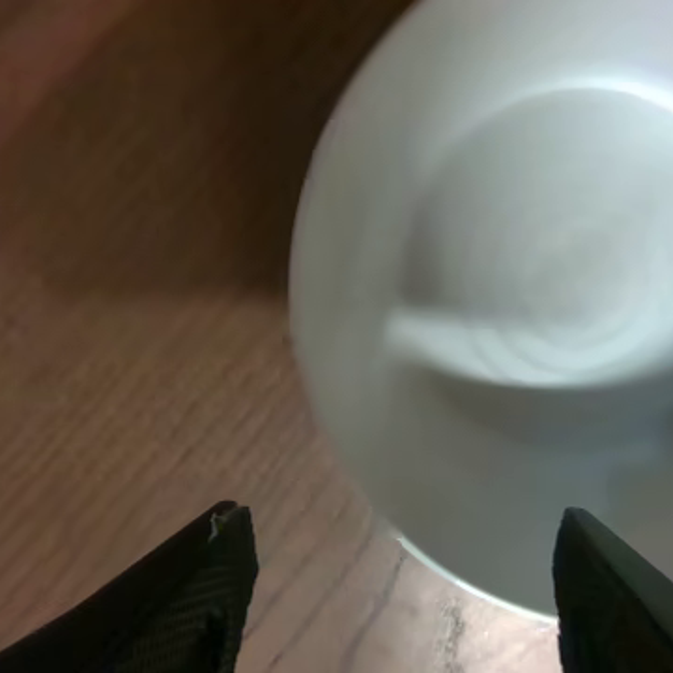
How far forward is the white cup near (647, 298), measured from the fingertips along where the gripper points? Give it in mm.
65
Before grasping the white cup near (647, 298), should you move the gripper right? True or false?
true
